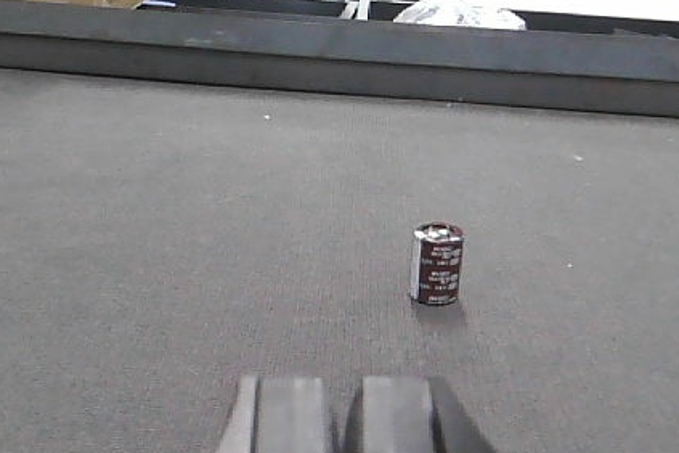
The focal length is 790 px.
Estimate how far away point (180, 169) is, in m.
0.651
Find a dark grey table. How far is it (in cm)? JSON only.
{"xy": [71, 264], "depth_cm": 49.0}
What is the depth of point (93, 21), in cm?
88.2
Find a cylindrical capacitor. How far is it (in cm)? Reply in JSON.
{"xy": [437, 264], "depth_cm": 45.6}
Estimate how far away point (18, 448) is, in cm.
33.6
